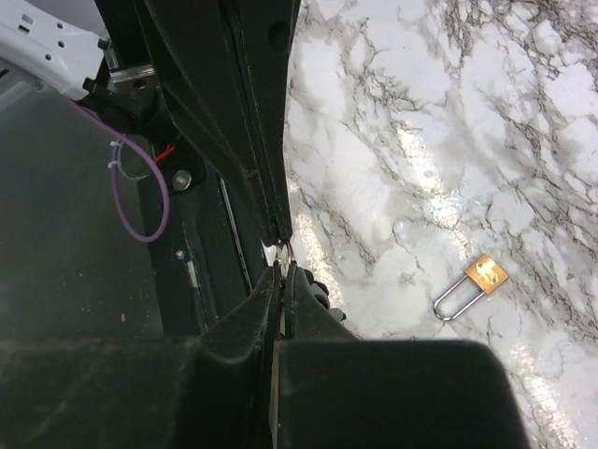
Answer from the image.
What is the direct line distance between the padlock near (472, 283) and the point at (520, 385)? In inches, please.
around 3.7 in

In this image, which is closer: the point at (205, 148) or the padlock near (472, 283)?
the point at (205, 148)

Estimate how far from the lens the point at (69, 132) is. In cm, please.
around 61.6 cm

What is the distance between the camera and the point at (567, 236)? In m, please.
around 0.330 m

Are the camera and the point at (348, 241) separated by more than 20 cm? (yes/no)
yes

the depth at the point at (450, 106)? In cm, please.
around 39.5 cm

